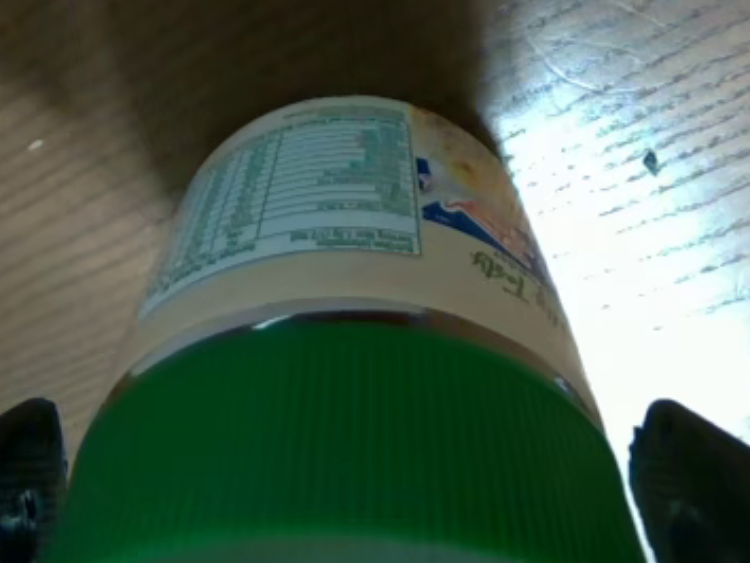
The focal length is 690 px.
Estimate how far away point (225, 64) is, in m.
0.120
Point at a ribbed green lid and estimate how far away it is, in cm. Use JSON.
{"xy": [325, 445], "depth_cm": 5.7}
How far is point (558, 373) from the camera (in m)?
0.074
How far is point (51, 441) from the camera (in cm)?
9.3
